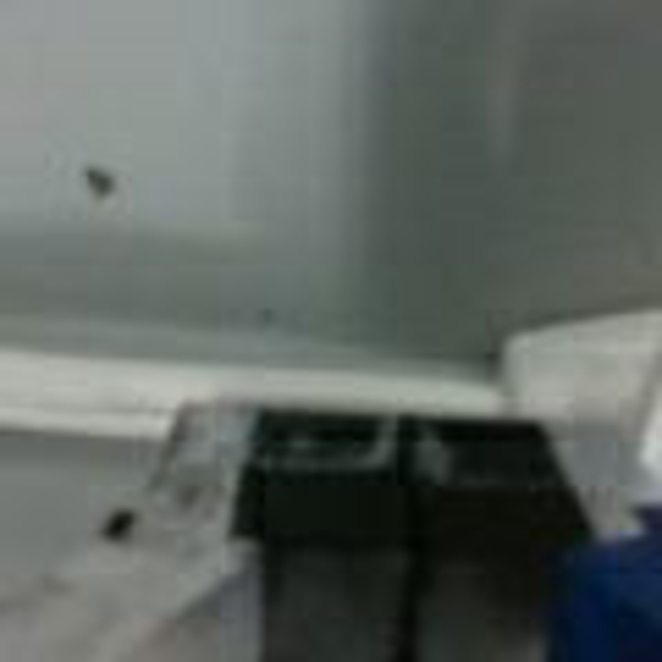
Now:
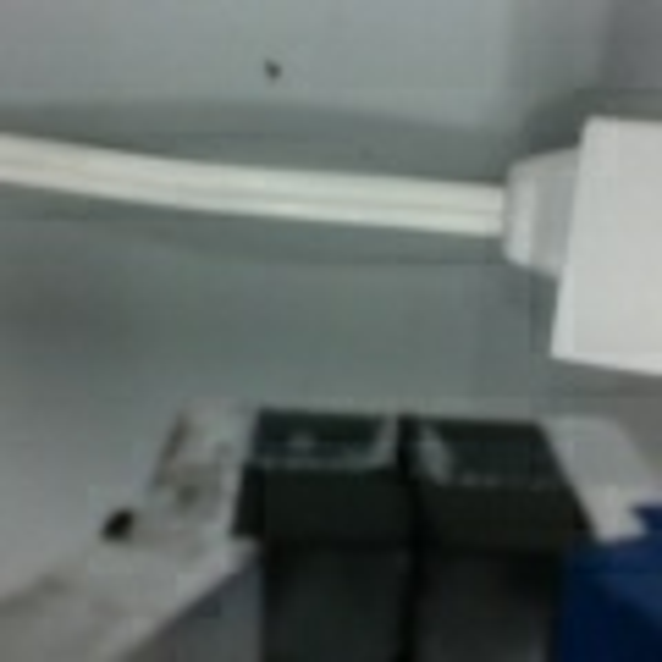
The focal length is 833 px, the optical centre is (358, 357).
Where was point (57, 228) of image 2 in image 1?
out of view
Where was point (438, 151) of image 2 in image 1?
[380, 321]
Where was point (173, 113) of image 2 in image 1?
out of view
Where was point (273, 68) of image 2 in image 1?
[98, 186]
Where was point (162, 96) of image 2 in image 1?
out of view
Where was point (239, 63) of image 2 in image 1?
[40, 176]
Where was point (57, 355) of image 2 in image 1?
out of view
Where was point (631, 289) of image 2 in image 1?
out of view
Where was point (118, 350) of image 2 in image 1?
out of view
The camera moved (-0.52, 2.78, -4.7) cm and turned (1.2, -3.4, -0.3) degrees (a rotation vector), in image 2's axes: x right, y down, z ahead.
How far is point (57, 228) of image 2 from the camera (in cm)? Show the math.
Same point in image 1: out of view, so can't triangulate
Estimated depth ≈ 13.2 cm
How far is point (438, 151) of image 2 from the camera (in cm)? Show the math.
Same point in image 1: (380, 321)
Lens distortion: small
Corrected for the turn = (380, 321) rotated by (-1.2, 3.4, 0.3) degrees = (430, 339)
Shift in y = 339 − 151 = 188 px
Pixels from centre = 339 − 357 = -18 px
Depth = (focal length × move down − pixels from centre × move ahead) / shift = (833 × 2.78 − (-18) × (-4.7)) / 188 = (2315.74 − 84.6) / 188 = 2231.14 / 188 = 11.9 cm
